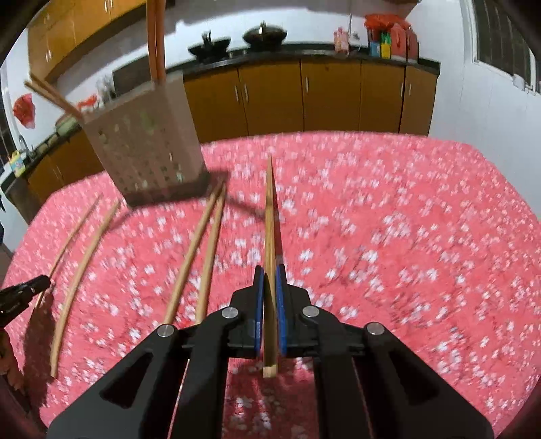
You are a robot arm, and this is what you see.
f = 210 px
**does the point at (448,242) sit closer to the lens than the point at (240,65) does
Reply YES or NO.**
YES

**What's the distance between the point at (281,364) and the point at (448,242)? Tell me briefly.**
Just about 0.192 m.

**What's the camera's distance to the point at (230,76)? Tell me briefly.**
Around 1.019 m.

